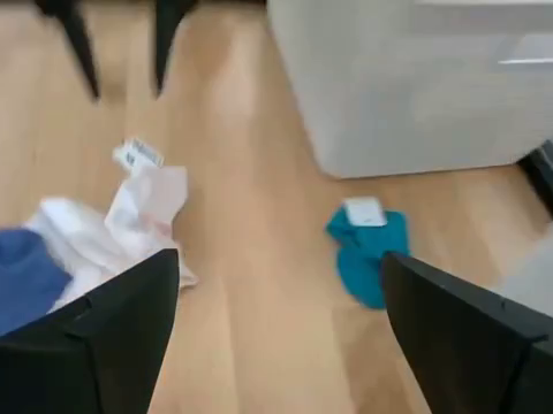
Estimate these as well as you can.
**Question:** The spot at (210, 214) vs the spot at (294, 378), which is nearer the lens?
**Answer:** the spot at (294, 378)

**Question:** For this image, determine the depth of the spot at (221, 340). Use m.
**Answer:** ~0.324 metres

**Question:** I'd like to know the distance between the spot at (294, 378) and the spot at (221, 340). Use m.
**Answer:** ~0.070 metres

**Question:** Estimate the distance between the camera and the spot at (363, 29). Use m.
**Answer:** ~0.265 metres

**Question:** camera-to-spot at (233, 115) minus camera-to-spot at (283, 300), in m?
**Answer:** ~0.113 metres

**Question:** Tell me how far it is between the spot at (363, 29) and the spot at (449, 369). Use m.
**Answer:** ~0.245 metres

**Question:** Can you tell how far the spot at (449, 369) is from the camera, in m?
**Answer:** ~0.080 metres

